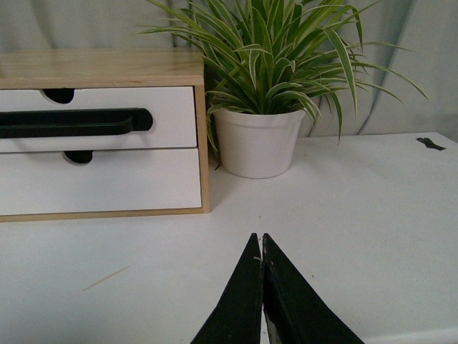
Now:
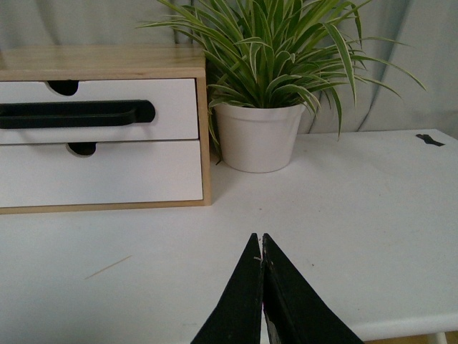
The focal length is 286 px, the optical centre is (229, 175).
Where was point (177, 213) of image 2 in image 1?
[176, 221]
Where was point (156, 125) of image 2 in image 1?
[153, 133]
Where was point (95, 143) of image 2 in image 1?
[92, 151]
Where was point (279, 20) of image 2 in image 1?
[279, 25]
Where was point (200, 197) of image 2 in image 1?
[199, 205]
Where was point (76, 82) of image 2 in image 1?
[71, 90]
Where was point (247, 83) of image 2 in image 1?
[247, 88]
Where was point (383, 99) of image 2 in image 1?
[383, 103]
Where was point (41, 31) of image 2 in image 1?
[37, 34]
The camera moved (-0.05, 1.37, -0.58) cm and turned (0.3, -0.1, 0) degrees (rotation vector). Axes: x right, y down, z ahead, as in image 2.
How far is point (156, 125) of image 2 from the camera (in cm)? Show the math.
In image 1: (153, 133)
Lens distortion: small
Without the rotation = (153, 133) rotated by (-0.3, 0.1, 0) degrees = (154, 135)
Disparity in y = 135 - 125 = 10 px
Pixels from centre = 135 - 175 = -40 px
Depth = (focal length * move down - pixels from centre * move ahead) / disparity = (286 * 1.37 - (-40) * (-0.58)) / 10 = (391.82 - 23.2) / 10 = 368.62 / 10 = 36.9 cm
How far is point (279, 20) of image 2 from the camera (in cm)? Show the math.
In image 1: (279, 25)
Lens distortion: small
Without the rotation = (279, 25) rotated by (-0.3, 0.1, 0) degrees = (279, 27)
Disparity in y = 27 - 20 = 7 px, too small to triangulate
Estimated depth ~ 43.2 cm
